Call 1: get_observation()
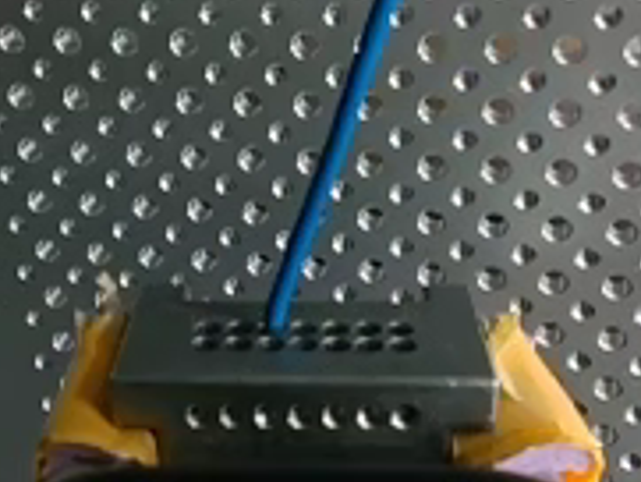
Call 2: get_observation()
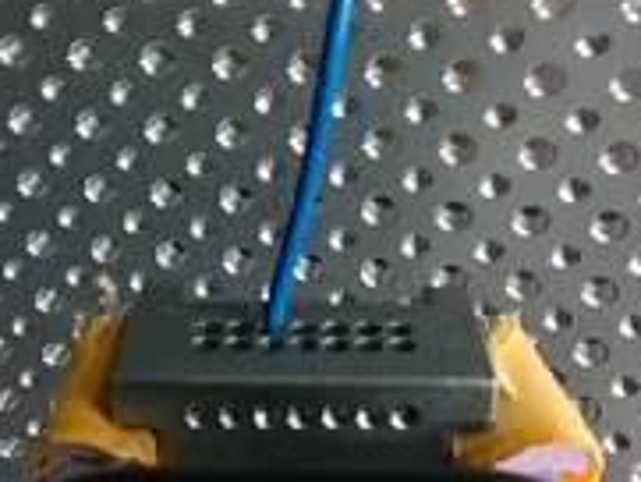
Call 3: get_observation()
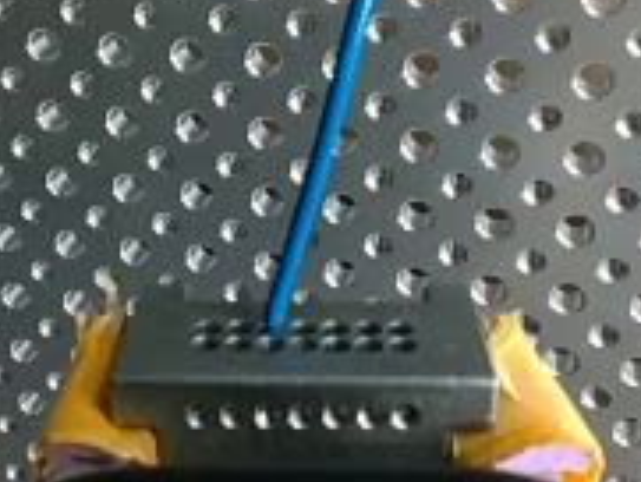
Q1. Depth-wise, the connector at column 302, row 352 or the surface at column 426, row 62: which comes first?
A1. The connector at column 302, row 352 is in front.

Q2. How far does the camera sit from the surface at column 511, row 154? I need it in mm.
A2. I'd say 267mm.

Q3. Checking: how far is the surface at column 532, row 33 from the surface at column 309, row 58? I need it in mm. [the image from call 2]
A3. About 56mm.

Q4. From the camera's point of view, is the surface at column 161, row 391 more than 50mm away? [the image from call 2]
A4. Yes

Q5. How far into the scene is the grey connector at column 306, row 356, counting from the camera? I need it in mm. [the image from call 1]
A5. It's about 117mm away.

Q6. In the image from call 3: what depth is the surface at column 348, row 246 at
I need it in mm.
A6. 287mm from the camera.

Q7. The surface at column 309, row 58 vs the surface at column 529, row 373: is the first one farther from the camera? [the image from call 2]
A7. Yes

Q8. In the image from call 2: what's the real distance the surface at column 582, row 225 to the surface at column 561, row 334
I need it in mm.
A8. Best guess: 35mm.

